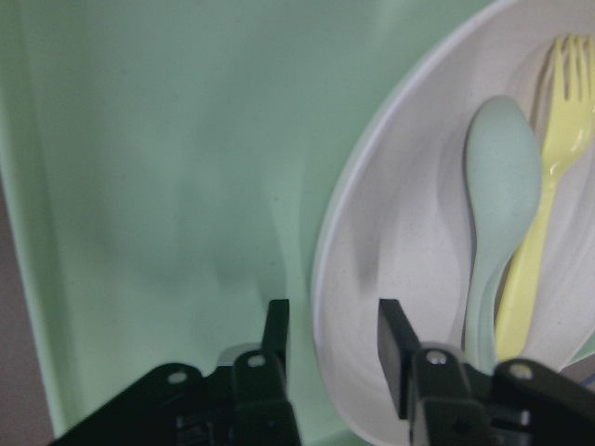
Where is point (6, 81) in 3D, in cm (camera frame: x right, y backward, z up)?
(-7.0, -10.1, 3.3)

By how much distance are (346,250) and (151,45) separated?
0.092 metres

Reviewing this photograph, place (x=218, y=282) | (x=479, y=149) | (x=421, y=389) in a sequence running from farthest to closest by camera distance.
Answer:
(x=479, y=149) → (x=218, y=282) → (x=421, y=389)

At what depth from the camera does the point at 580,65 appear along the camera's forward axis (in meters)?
0.174

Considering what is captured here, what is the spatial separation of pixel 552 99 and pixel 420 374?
129 mm

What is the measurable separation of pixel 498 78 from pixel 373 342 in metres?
0.121

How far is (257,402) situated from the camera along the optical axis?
87 millimetres

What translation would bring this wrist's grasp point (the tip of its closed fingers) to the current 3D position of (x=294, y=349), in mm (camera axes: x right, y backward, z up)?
(-16, -15, -13)

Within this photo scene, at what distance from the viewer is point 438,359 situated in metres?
0.111

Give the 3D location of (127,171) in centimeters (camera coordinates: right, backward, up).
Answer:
(-5.0, -12.2, 1.4)

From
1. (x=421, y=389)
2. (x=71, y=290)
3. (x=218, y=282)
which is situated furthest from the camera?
(x=218, y=282)

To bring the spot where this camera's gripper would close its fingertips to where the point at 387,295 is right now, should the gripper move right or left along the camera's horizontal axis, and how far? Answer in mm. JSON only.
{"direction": "right", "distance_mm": 24}

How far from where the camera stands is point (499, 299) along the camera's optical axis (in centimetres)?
22.4

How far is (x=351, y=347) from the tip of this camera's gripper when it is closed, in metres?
0.025

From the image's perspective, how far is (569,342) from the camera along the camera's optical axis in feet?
0.780

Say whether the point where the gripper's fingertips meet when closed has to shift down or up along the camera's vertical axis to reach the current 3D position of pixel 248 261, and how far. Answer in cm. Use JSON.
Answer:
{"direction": "up", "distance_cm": 2.5}

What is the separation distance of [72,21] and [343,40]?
0.246ft

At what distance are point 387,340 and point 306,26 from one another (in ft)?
0.327

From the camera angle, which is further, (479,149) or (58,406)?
(479,149)

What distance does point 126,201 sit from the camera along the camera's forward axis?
0.409 feet

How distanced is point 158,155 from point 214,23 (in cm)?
3.9

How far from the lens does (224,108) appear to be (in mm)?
127

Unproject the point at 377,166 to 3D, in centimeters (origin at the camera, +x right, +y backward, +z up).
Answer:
(2.6, -15.7, 2.0)

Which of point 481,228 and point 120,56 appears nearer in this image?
point 120,56

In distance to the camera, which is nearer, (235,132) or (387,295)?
(235,132)

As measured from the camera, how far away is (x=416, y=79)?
0.485 ft

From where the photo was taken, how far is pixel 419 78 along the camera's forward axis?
0.148m
